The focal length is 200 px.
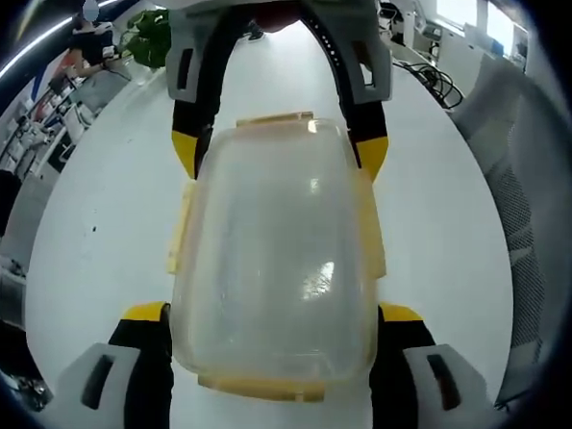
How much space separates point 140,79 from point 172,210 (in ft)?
2.41

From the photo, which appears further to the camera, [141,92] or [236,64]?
[141,92]

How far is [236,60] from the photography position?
1.376 ft

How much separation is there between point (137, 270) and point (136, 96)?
713 mm

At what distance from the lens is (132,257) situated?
19.7 cm

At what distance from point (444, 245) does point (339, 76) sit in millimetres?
170

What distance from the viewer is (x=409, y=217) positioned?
167mm

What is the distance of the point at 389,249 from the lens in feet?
0.52

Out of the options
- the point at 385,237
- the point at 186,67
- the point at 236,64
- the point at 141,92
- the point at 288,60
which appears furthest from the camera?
the point at 141,92

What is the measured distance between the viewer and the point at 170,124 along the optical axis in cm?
31.2

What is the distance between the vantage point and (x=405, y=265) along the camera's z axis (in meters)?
0.15

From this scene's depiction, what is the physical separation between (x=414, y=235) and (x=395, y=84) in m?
0.29

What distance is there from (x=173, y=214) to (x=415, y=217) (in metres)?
0.26

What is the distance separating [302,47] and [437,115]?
0.38 m

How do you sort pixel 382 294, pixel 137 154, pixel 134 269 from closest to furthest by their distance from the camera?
pixel 382 294 < pixel 134 269 < pixel 137 154

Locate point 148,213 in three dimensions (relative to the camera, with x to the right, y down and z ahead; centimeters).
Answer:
(-17.9, -0.1, 22.2)

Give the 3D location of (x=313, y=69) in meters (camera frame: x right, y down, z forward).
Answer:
(0.055, -0.280, 0.321)

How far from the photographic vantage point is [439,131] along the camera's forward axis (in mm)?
211

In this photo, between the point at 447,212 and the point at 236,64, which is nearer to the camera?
the point at 447,212

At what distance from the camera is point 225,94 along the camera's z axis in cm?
32.1

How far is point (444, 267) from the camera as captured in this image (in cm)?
13.9

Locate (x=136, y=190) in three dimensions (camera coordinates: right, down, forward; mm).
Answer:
(-225, -35, 248)

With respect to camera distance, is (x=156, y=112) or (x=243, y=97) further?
(x=156, y=112)
